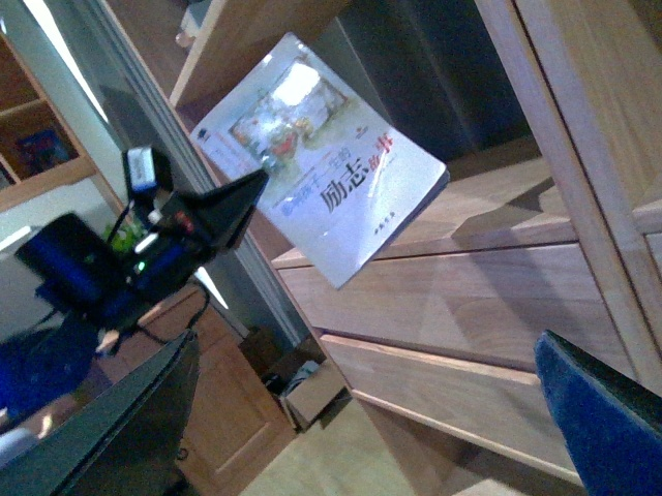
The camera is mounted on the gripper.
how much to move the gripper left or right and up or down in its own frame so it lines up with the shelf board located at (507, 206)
right: 17.0 centimeters, then down: 9.8 centimeters
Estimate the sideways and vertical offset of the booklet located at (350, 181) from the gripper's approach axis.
right: 0.8 centimeters, then down: 6.1 centimeters
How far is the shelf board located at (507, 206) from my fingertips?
36.7 centimeters
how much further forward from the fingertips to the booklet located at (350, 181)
27.9 centimeters
